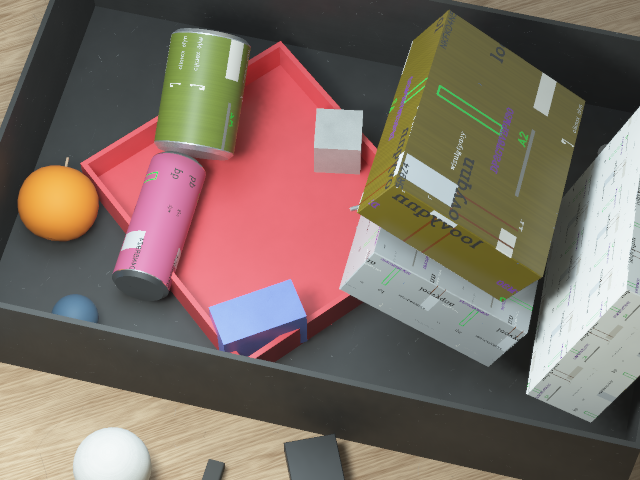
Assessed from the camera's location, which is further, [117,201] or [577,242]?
[117,201]

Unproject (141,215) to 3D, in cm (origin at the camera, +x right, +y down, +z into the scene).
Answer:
(-16.2, -2.2, 162.7)

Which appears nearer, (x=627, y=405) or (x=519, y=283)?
(x=519, y=283)

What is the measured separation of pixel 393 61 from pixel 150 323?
14.22 inches

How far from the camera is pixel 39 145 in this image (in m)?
1.712

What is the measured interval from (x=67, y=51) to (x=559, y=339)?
1.886 feet

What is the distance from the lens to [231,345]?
1570 millimetres

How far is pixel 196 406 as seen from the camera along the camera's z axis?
1.597 meters

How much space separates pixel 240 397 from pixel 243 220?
0.655 feet

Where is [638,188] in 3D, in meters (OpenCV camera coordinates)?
(0.259, -0.042, 1.460)

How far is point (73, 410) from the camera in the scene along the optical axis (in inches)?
62.83

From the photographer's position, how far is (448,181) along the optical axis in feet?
4.814

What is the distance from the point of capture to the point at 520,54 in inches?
66.95

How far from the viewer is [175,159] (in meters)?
1.651

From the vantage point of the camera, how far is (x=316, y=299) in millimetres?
1641

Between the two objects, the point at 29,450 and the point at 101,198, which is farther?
the point at 101,198

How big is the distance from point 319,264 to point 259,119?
0.169 meters
